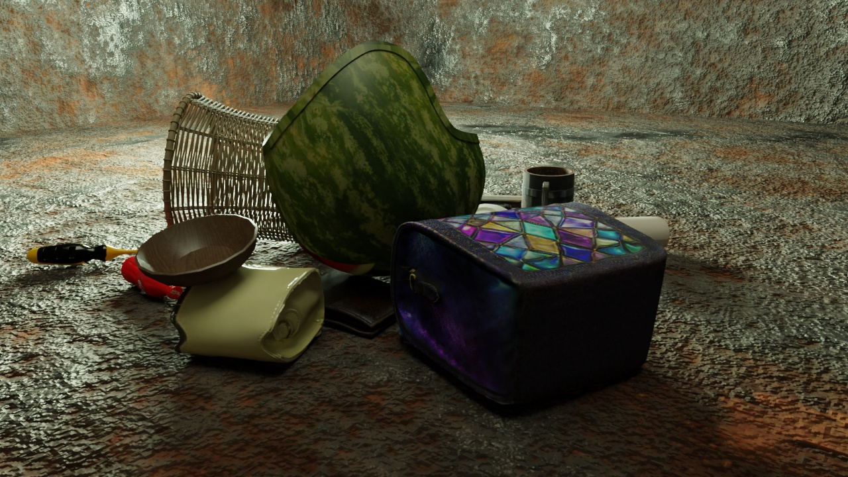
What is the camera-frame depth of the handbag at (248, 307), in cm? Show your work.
Edge pixels: (174, 311), (324, 319)
True span parallel to the image plane ≈ 14.9 cm
Apparent span = √((324 − 174)² + (319 − 311)²) = 150 px
Focal length ≈ 610 px
Distance = focal length × true span ÷ apparent span = 610 × 14.9 ÷ 150 = 60.6 cm
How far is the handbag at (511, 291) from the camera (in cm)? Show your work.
Edge pixels: (390, 291), (660, 291)
True span parallel to the image plane ≈ 26.0 cm
Apparent span = 660 − 390 = 270 px
Distance = focal length × true span ÷ apparent span = 610 × 26.0 ÷ 270 = 58.7 cm
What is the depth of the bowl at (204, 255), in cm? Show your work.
Edge pixels: (137, 264), (257, 234)
True span parallel to the image plane ≈ 12.2 cm
Apparent span = √((257 − 137)² + (264 − 234)²) = 124 px
Distance = focal length × true span ÷ apparent span = 610 × 12.2 ÷ 124 = 60.0 cm
